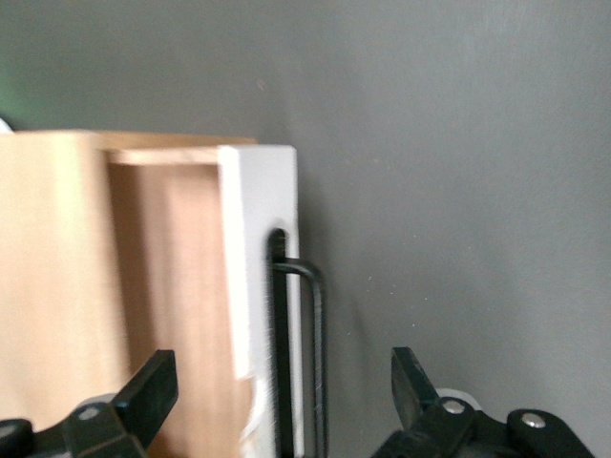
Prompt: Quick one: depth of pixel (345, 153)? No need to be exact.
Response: About 15 inches

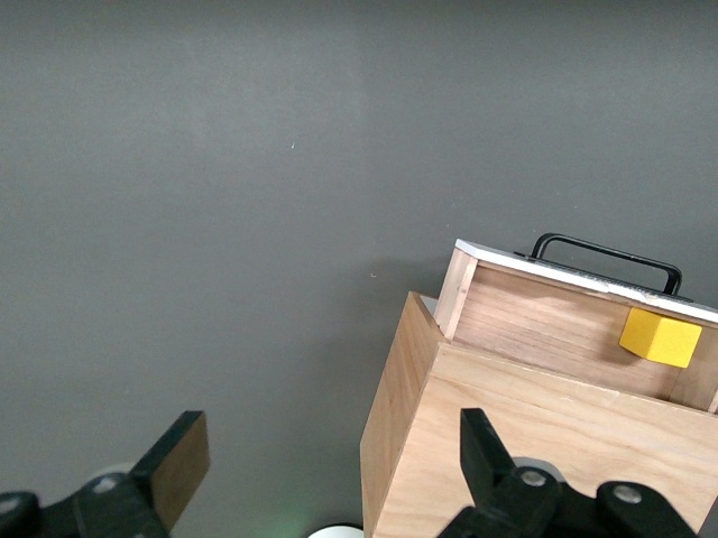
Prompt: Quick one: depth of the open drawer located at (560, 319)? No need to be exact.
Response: About 19 inches

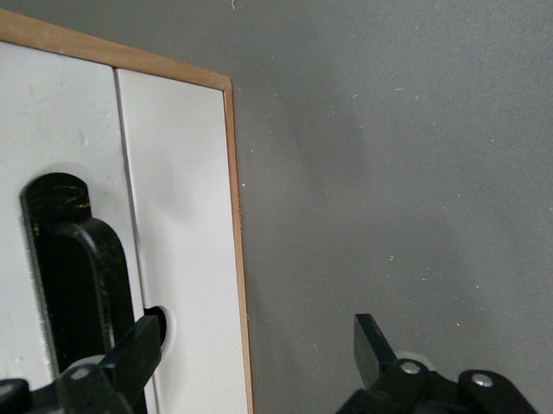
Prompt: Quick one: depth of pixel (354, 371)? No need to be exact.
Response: About 11 inches

